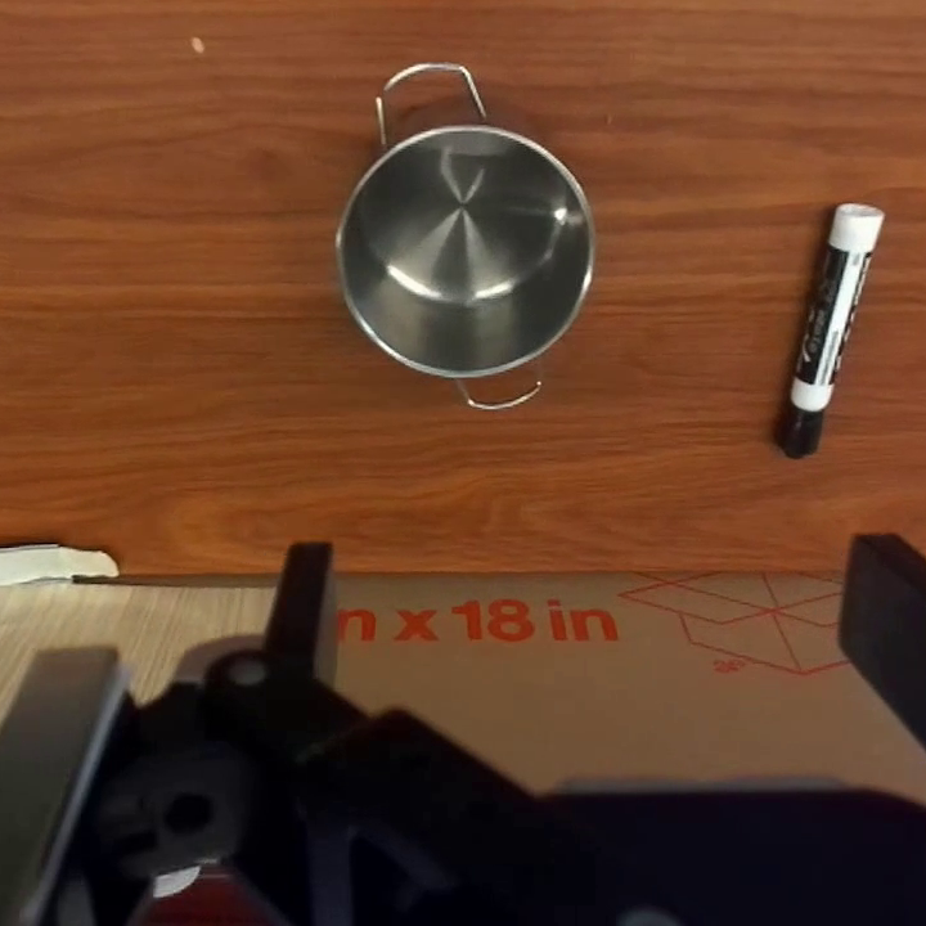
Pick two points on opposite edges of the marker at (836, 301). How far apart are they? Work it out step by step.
True span ≈ 12.4 cm
Opposite edges: (794, 458), (862, 205)
Apparent span = √((862 - 794)² + (458 - 205)²) = 262 px
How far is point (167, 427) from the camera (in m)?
0.461
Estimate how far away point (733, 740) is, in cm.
43.2
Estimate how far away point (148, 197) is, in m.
0.406
